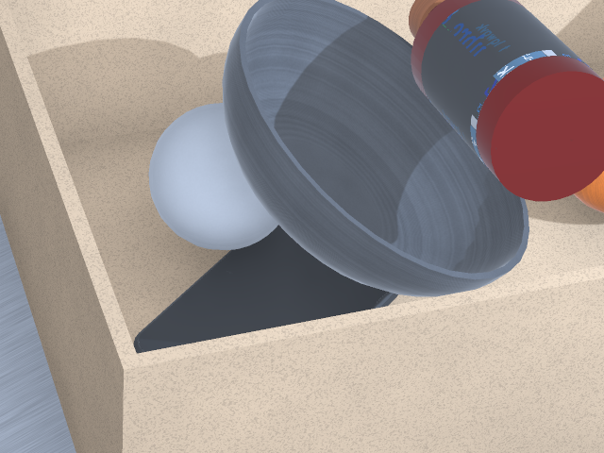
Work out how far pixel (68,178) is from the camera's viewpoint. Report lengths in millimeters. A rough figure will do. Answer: 660 mm
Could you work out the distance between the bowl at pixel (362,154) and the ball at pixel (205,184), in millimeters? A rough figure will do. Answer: 80 mm
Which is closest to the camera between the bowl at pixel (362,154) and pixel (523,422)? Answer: pixel (523,422)
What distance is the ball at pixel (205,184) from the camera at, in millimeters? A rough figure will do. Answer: 758 mm
